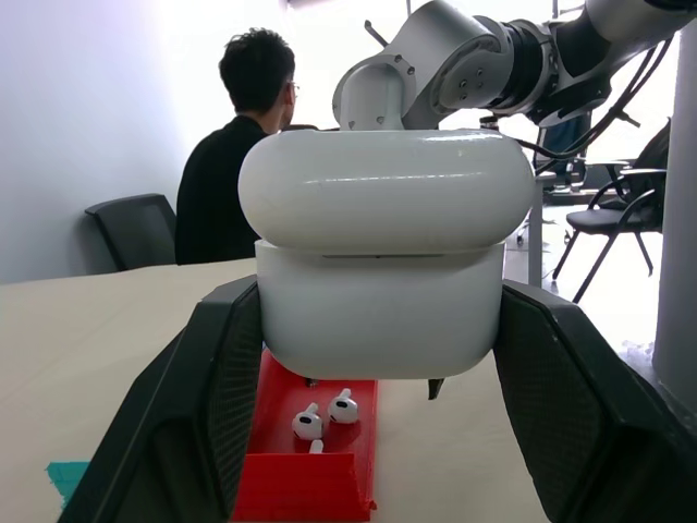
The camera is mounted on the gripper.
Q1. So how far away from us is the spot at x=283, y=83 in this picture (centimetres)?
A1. approx. 102.2 centimetres

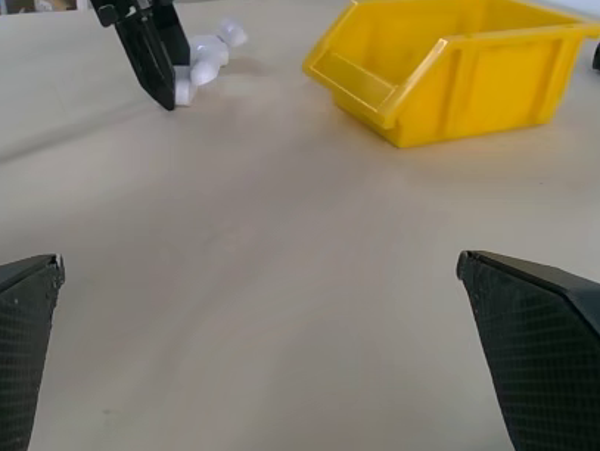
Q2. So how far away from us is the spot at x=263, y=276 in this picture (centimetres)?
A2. approx. 28.3 centimetres

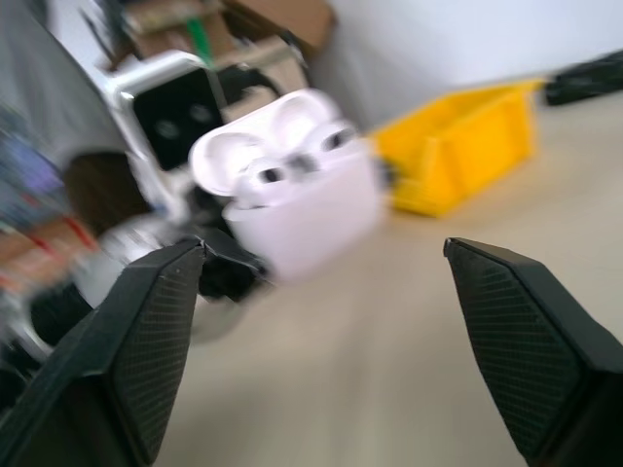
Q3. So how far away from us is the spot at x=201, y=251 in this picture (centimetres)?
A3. approx. 10.0 centimetres

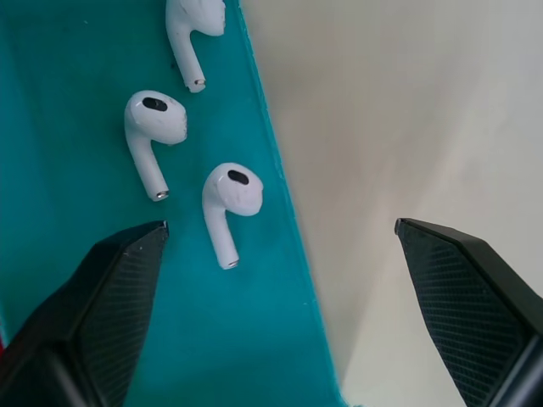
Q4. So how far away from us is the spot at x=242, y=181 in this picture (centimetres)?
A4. approx. 10.3 centimetres

